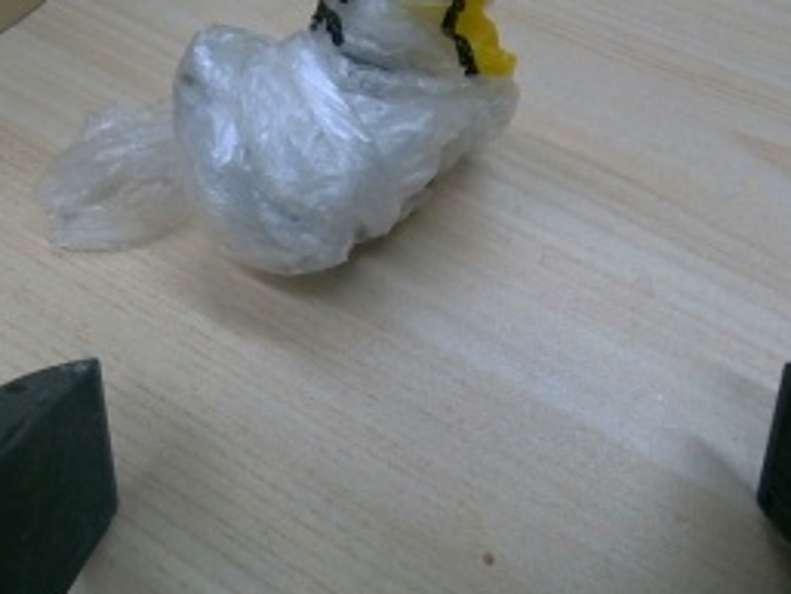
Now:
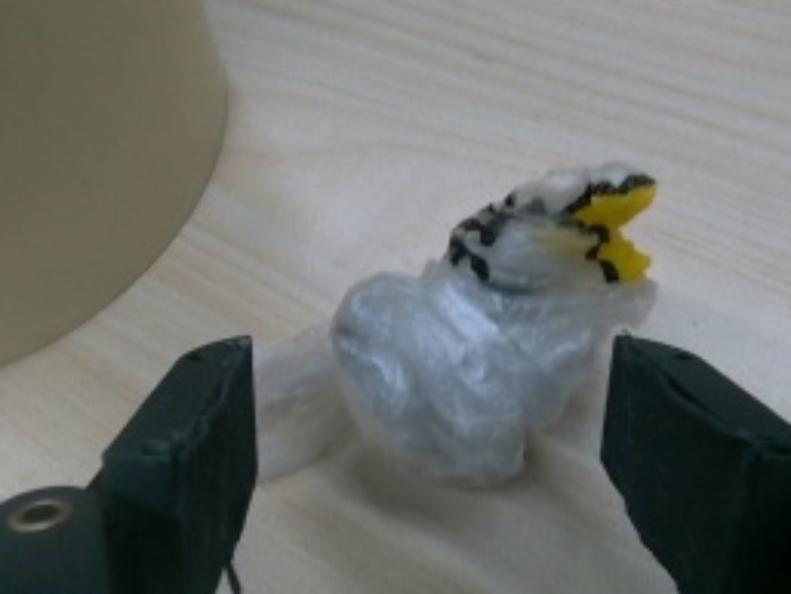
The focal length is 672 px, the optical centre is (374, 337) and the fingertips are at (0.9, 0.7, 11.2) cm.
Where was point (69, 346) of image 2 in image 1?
out of view
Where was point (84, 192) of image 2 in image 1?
out of view
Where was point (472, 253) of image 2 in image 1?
[329, 11]
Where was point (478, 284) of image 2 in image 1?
[331, 48]
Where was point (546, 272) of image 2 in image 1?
[399, 40]
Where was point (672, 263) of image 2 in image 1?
[531, 39]
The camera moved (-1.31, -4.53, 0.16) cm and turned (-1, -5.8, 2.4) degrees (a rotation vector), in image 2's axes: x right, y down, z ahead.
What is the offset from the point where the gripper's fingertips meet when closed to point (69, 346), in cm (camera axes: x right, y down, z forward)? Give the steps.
Same point in image 1: out of view, so can't triangulate
Estimated depth ≈ 14.2 cm
Right of the camera = (x − centre x) × depth / focal length = (69 − 374) × 14.2 / 672 = -6.4 cm
Down from the camera = (y − centre y) × depth / focal length = (346 − 337) × 14.2 / 672 = 0.2 cm
From the fingertips = (right, down, depth) − fingertips = (-6.4, 0.2, 14.2) − (0.9, 0.7, 11.2) = (-7.3, -0.5, 3.0) cm
Between the fingers? no
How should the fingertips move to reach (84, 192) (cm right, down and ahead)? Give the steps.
Same point in image 1: out of view, so can't triangulate
Estimated depth ≈ 12.5 cm
Right of the camera = (x − centre x) × depth / focal length = (84 − 374) × 12.5 / 672 = -5.4 cm
Down from the camera = (y − centre y) × depth / focal length = (192 − 337) × 12.5 / 672 = -2.7 cm
From the fingertips = (right, down, depth) − fingertips = (-5.4, -2.7, 12.5) − (0.9, 0.7, 11.2) = (-6.3, -3.4, 1.3) cm
Between the fingers? no
